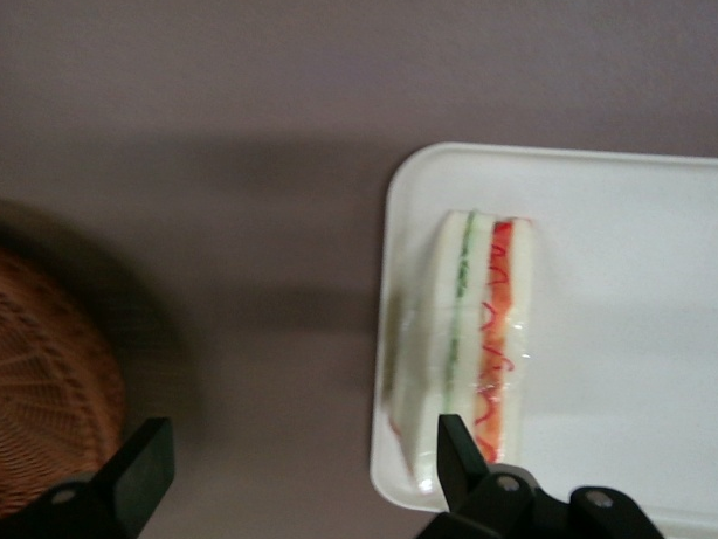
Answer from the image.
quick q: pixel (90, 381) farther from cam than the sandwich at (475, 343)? Yes
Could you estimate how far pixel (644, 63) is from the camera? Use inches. 9.0 inches
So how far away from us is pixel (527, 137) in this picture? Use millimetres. 247 millimetres
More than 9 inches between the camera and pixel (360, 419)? Yes
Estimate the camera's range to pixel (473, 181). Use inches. 10.1 inches
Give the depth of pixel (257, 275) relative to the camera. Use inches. 11.7 inches
